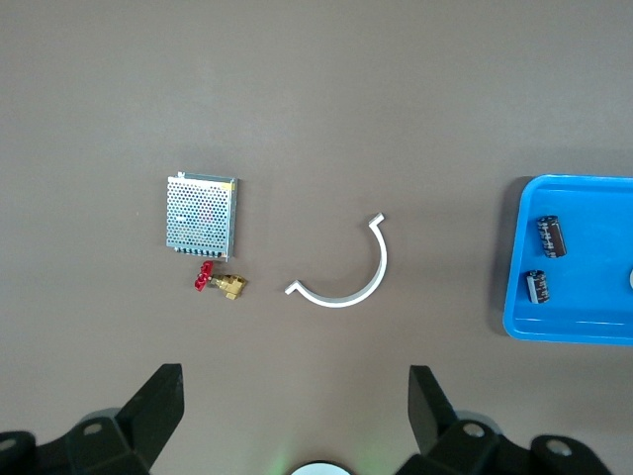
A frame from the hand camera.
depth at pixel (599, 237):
60.4 cm
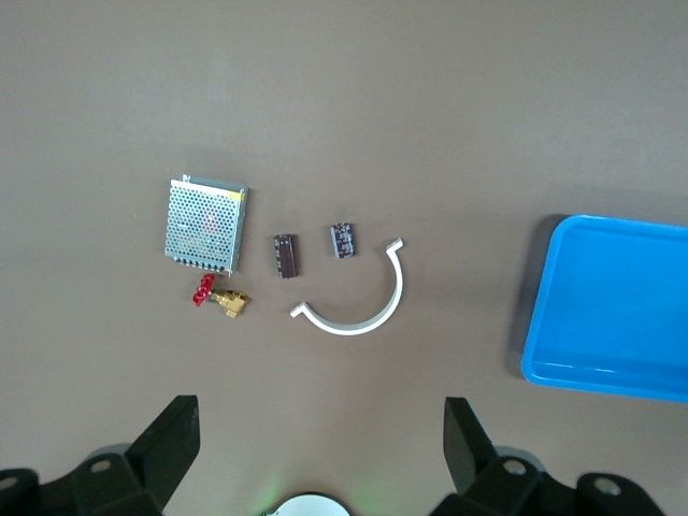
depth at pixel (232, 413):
69.9 cm
